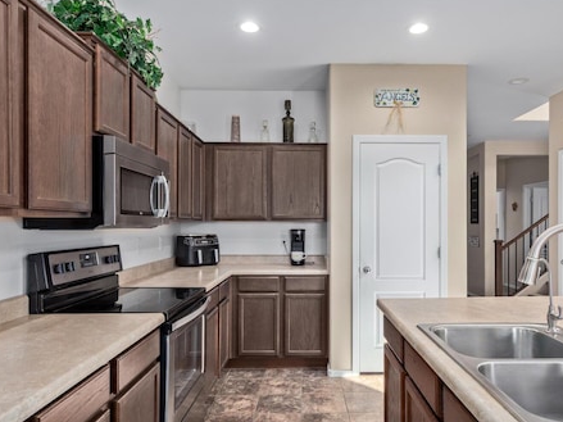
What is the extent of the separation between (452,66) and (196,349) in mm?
3120

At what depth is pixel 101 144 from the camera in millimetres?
1966

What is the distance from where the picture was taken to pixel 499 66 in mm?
3526

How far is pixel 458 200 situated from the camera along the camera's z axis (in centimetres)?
350

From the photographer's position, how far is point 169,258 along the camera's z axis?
387 centimetres

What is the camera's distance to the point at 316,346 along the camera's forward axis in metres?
3.62

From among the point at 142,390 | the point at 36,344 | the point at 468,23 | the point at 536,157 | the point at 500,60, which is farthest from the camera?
the point at 536,157

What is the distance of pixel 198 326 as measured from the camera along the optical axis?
8.13 ft

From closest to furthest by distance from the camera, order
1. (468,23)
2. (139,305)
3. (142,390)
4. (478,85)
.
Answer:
(142,390) < (139,305) < (468,23) < (478,85)

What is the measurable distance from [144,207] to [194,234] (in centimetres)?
201

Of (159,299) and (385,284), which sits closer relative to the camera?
(159,299)

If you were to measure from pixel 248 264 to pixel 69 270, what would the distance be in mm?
2091

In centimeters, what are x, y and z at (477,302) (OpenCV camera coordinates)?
(104, 48, 204)

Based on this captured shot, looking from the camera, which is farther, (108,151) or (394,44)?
(394,44)

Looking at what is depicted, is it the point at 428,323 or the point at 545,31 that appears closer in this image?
the point at 428,323

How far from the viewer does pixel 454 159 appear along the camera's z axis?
352cm

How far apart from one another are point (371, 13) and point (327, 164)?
149 cm

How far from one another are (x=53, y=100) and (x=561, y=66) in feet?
12.9

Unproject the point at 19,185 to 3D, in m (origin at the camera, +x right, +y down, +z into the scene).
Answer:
(-0.87, -0.08, 1.44)

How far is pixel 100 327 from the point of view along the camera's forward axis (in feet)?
5.48

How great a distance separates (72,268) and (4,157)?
94 centimetres

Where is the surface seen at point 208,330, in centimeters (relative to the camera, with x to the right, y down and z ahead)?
(-49, 82, 280)

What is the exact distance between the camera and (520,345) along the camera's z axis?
150cm
